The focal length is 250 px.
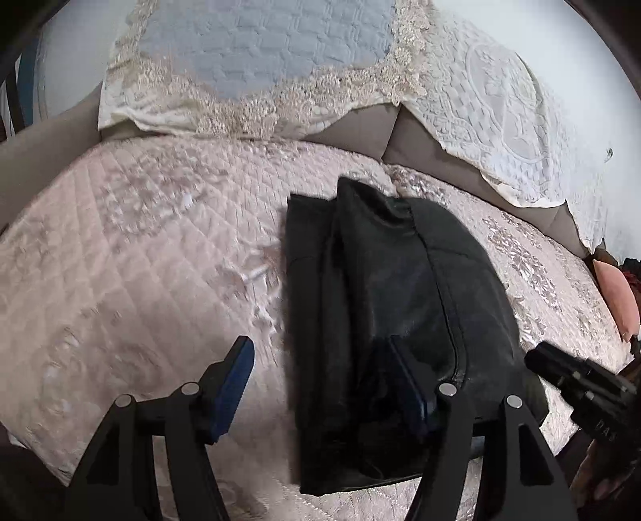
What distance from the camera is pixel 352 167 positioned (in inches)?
16.62

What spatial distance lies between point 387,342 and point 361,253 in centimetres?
6.5

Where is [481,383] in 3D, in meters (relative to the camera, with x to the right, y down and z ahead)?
(0.093, 0.062, 0.107)

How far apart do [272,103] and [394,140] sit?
0.297 m

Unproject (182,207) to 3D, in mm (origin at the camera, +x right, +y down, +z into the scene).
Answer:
(-145, -71, 230)

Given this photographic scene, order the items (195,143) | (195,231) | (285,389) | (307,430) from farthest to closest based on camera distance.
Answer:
(195,143) → (195,231) → (285,389) → (307,430)

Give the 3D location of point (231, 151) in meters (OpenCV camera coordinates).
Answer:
(-0.144, -0.206, 0.360)

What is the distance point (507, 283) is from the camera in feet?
0.960

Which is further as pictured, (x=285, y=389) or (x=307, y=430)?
(x=285, y=389)

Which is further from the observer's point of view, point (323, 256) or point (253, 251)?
point (253, 251)

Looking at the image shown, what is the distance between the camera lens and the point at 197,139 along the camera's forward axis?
38.0 centimetres

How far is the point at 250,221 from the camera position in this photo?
0.787ft

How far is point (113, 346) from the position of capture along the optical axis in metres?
0.117

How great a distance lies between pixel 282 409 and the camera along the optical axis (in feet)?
0.418

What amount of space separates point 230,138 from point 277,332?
40.2 cm

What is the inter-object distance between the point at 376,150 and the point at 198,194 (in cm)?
42.5

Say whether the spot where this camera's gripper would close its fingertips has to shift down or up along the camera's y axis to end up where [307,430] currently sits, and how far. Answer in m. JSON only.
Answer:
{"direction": "down", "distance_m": 0.048}

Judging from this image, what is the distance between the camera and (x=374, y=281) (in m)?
0.142

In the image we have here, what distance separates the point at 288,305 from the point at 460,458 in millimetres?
153

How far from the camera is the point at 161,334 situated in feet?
0.448

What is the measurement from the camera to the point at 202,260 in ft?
0.616

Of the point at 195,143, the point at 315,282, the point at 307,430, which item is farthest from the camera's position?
the point at 195,143

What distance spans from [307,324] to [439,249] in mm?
112

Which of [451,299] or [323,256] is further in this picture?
[323,256]

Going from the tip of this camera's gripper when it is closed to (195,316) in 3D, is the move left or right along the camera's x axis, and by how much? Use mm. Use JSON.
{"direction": "left", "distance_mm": 84}

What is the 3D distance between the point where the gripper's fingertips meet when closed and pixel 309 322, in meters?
0.021

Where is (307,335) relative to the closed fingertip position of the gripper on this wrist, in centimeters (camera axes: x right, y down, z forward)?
(-0.6, 0.2, 1.5)
